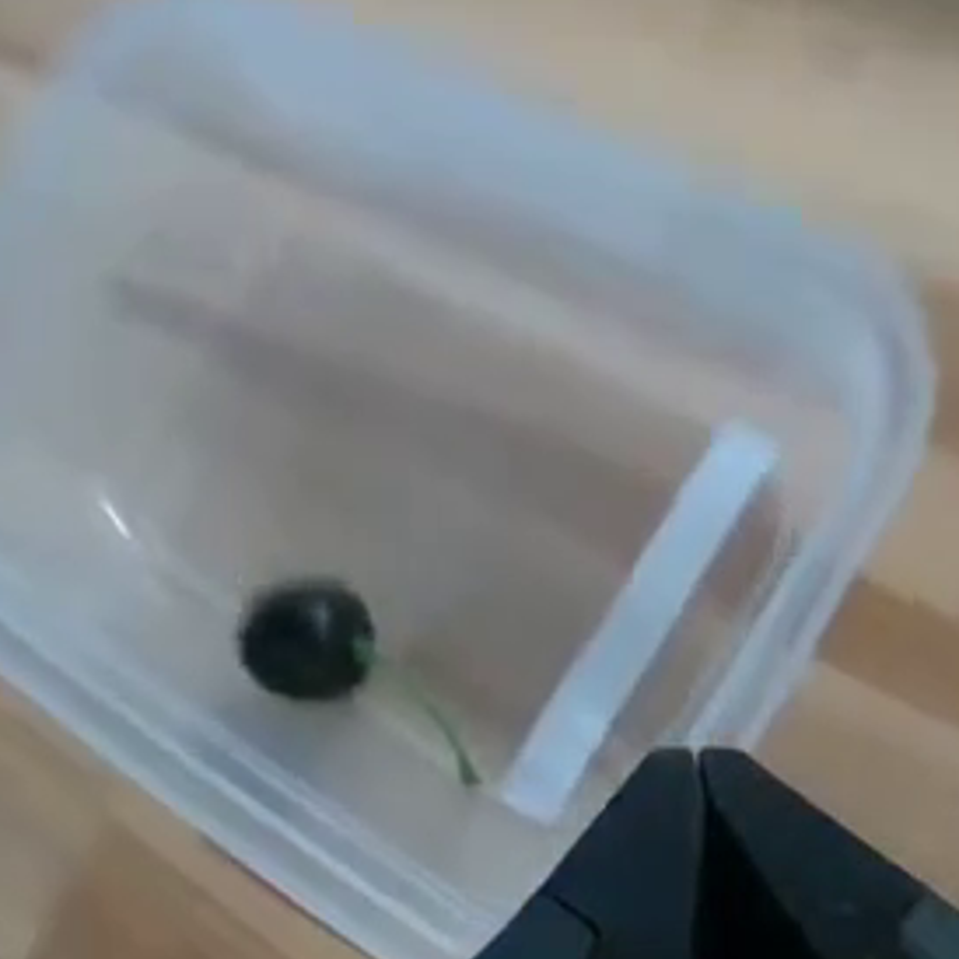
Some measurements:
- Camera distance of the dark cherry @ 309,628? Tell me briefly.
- Roughly 22.9 cm from the viewpoint.
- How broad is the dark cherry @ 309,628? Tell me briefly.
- Roughly 2.8 cm.
